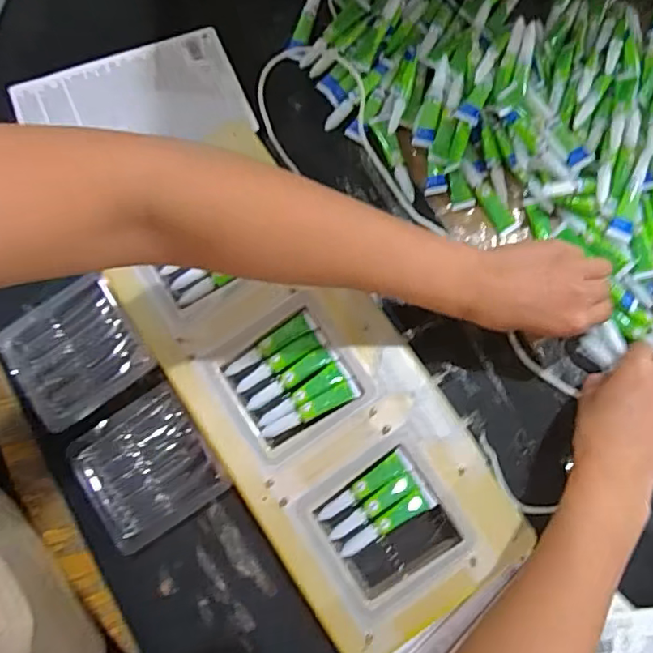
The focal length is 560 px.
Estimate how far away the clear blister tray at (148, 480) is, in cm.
46.2
